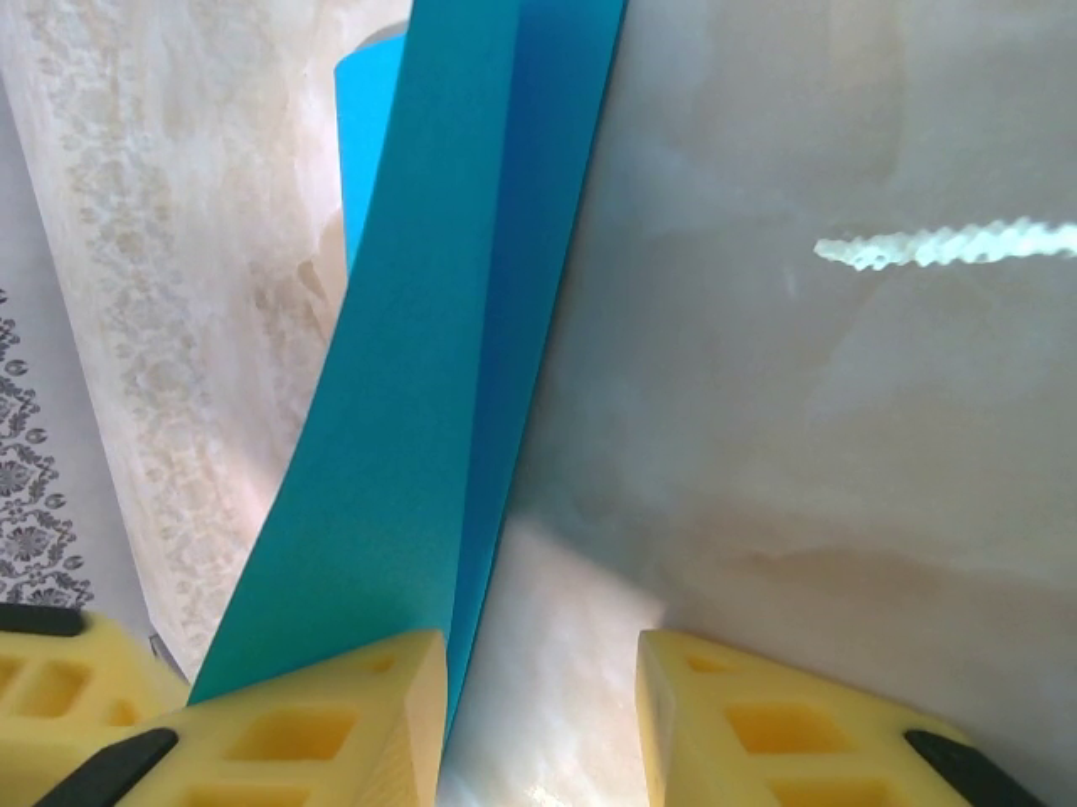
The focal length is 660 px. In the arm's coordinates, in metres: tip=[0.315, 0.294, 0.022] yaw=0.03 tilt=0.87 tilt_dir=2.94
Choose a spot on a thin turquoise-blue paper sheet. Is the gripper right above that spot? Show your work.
Thin turquoise-blue paper sheet: pixel (367, 553)
Going straight down, the gripper lands at: (609, 623)
Gap right in the image ≈ -0.011 m
Gap up in the image ≈ 0.019 m
Image right, in the arm's axes = (cos(yaw), sin(yaw)) = (cos(0.03), sin(0.03)) = (1.000, 0.030)
Image up, in the arm's axes = (-sin(yaw), cos(yaw)) = (-0.030, 1.000)
Move = gap right × image right + gap up × image up = -0.011 × (1.000, 0.030) + 0.019 × (-0.030, 1.000) = (-0.012, 0.019) m
Goal = tip + move = (0.315, 0.294) + (-0.012, 0.019) = (0.303, 0.313) m
Length of the move = √((-0.012)² + 0.019²) = 0.022 m
Lined up (within 0.02 m)? 0.022 ≥ 0.02, so no
